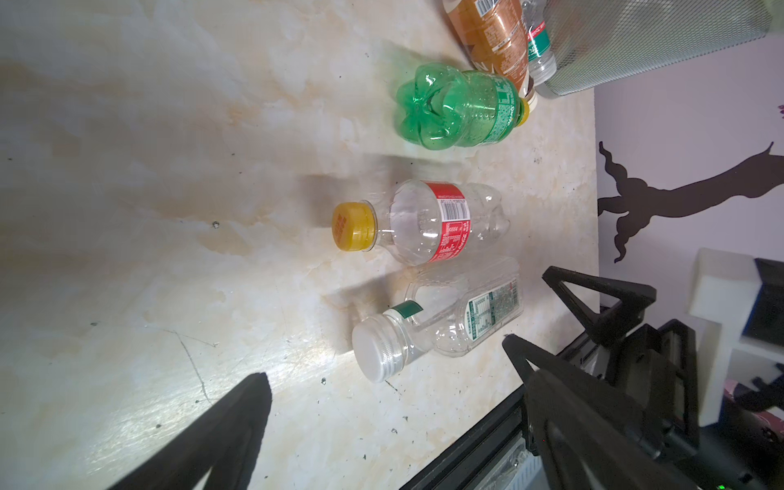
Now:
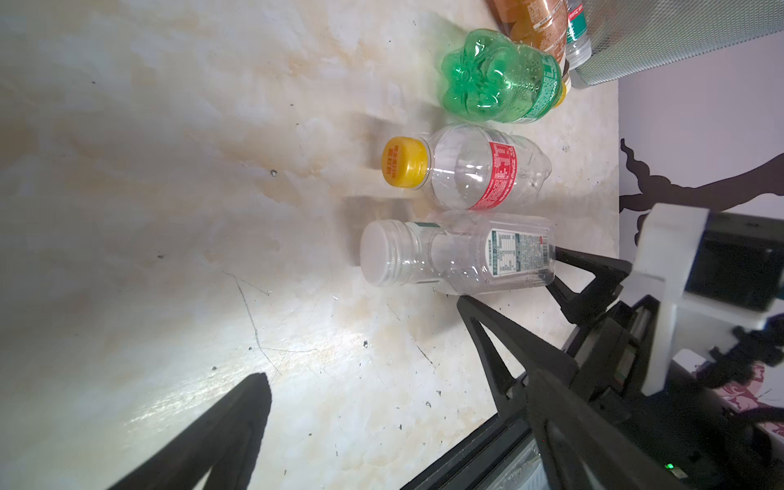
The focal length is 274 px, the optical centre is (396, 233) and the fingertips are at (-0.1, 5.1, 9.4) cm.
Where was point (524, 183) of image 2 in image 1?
[482, 225]
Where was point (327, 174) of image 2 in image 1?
[275, 218]
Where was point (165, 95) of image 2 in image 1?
[91, 162]
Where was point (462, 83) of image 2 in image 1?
[416, 115]
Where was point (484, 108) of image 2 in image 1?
[437, 140]
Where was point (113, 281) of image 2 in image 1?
[43, 355]
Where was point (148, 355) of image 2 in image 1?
[85, 422]
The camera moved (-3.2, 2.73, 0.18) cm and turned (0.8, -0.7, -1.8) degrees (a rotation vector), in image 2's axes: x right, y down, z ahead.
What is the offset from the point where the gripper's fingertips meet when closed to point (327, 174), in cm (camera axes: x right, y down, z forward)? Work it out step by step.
In image 1: (275, 218)
Lens distortion: small
Without the rotation = (275, 218) rotated by (-0.8, 0.7, 1.8) degrees = (280, 218)
Disparity in x = 280 − 327 = -47 px
Pixels from centre = 280 − 396 = -116 px
Depth = (focal length × move right − pixels from centre × move ahead) / disparity = (274 × (-3.2) − (-116) × 0.18) / (-47) = (-876.8 − (-20.88)) / (-47) = -855.92 / (-47) = 18.2 cm
Right of the camera ≈ -4.6 cm
Down from the camera ≈ -3.7 cm
Offset = (right, down, depth) − fingertips = (-4.6, -3.7, 18.2) − (-0.1, 5.1, 9.4) = (-4.5, -8.8, 8.8) cm
Between the fingers? no
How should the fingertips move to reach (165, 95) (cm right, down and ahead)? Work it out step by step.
In image 1: (91, 162)
Lens distortion: small
Without the rotation = (91, 162) rotated by (-0.8, 0.7, 1.8) degrees = (102, 158)
Disparity in x = 102 − 165 = -63 px
Pixels from centre = 102 − 396 = -294 px
Depth = (focal length × move right − pixels from centre × move ahead) / disparity = (274 × (-3.2) − (-294) × 0.18) / (-63) = (-876.8 − (-52.92)) / (-63) = -823.88 / (-63) = 13.1 cm
Right of the camera ≈ -11.1 cm
Down from the camera ≈ -6.2 cm
Offset = (right, down, depth) − fingertips = (-11.1, -6.2, 13.1) − (-0.1, 5.1, 9.4) = (-11.0, -11.3, 3.7) cm
Between the fingers? no
